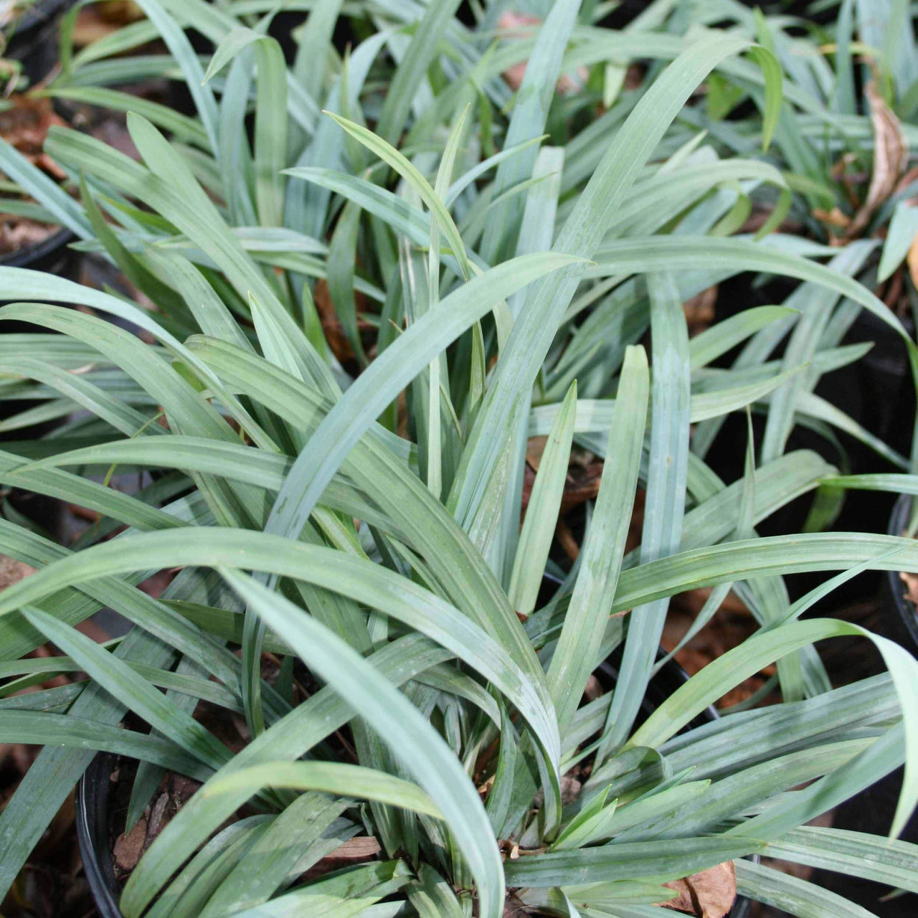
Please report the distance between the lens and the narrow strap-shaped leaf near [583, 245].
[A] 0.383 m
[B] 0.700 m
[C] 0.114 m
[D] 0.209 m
A
